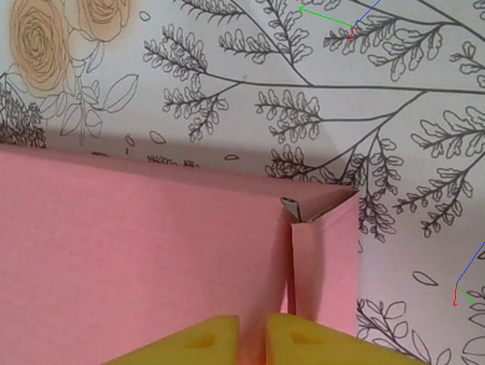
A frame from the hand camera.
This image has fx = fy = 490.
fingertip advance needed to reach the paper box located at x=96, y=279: 1 inch
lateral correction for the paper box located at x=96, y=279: left
